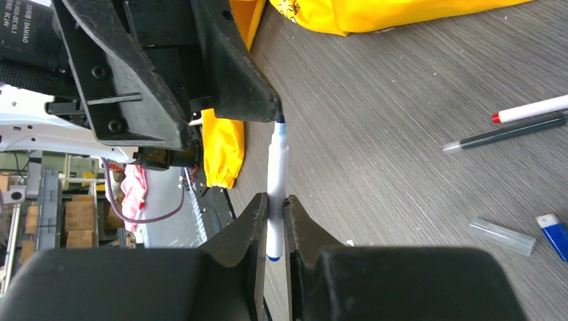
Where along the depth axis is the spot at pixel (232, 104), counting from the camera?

0.176 m

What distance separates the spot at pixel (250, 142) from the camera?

0.508 m

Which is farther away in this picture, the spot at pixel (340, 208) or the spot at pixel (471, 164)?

the spot at pixel (340, 208)

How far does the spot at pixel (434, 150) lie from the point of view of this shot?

0.268 m

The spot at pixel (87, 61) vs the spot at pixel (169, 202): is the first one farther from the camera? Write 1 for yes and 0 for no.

0

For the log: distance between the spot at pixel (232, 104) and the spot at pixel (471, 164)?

0.206 m

